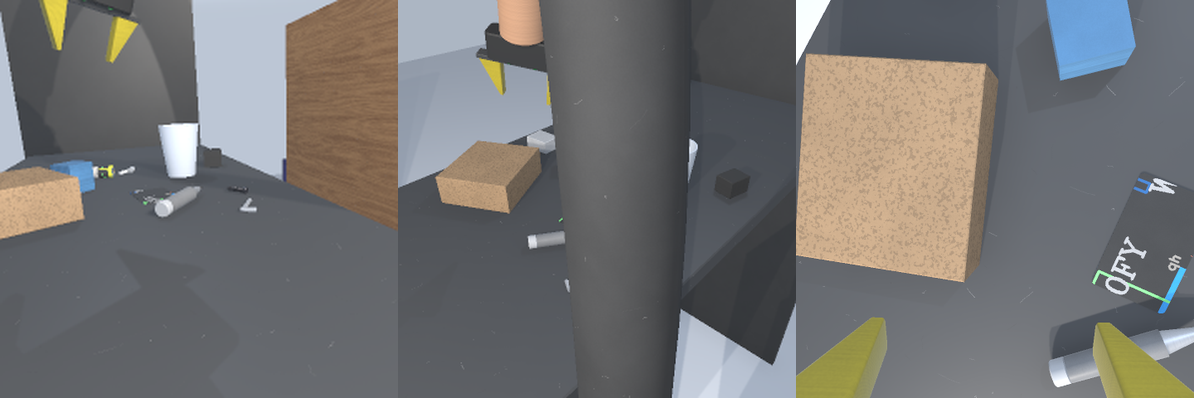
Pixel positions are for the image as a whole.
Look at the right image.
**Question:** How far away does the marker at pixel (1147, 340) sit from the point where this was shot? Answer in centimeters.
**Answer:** 28.4cm

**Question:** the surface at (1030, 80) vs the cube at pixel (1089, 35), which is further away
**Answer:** the surface at (1030, 80)

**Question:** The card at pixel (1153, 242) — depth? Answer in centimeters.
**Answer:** 29.2cm

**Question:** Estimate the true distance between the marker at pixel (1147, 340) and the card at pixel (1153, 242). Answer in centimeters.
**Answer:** 6.7cm

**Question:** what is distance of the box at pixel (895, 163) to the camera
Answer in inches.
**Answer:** 10.5in

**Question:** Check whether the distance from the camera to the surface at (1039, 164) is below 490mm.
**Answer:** yep

